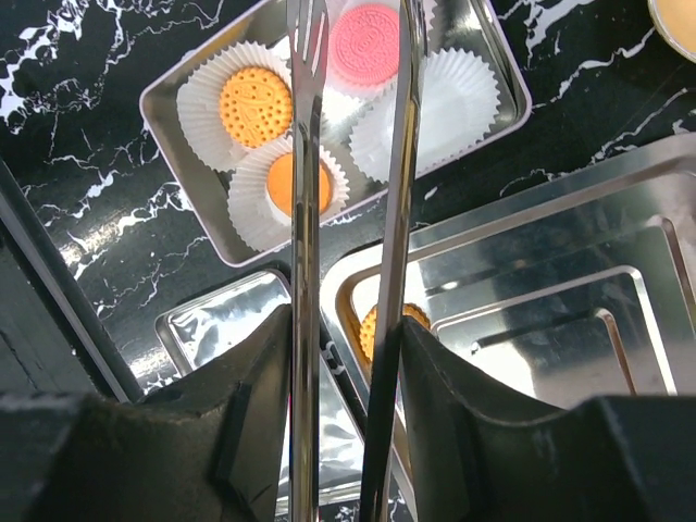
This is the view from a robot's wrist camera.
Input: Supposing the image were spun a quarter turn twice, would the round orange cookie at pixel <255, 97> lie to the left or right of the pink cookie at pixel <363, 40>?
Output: Right.
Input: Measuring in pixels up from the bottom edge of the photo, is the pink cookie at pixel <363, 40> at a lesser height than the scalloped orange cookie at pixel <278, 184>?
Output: No.
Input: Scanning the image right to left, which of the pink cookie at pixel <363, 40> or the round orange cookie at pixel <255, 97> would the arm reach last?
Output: The round orange cookie.
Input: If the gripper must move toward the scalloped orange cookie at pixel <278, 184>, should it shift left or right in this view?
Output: Left.
